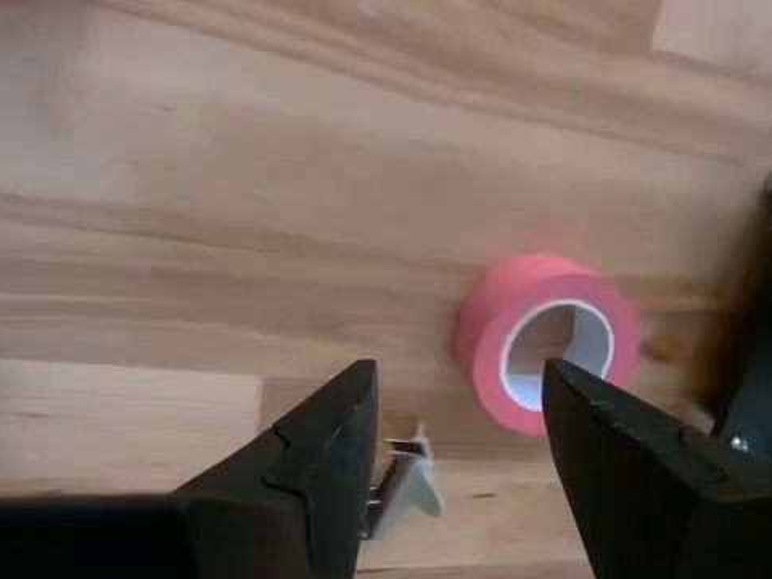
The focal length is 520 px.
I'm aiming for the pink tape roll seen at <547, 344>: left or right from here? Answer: right
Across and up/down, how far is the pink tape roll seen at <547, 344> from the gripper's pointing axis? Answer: 41 mm to the right and 38 mm down
